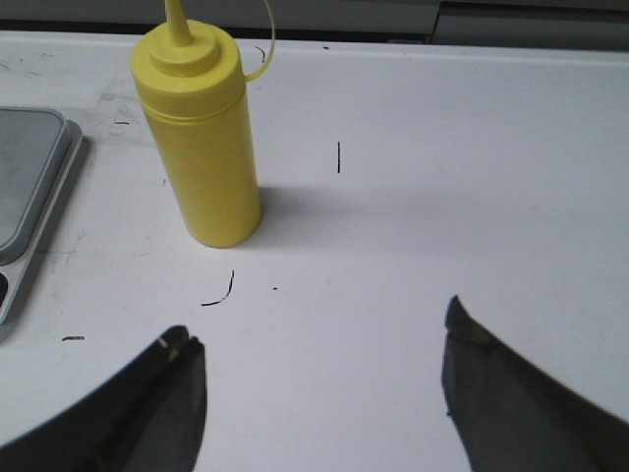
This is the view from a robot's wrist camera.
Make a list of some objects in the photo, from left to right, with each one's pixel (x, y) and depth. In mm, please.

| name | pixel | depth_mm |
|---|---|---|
| gray kitchen scale | [39, 147] | 399 |
| yellow squeeze bottle | [190, 79] | 260 |

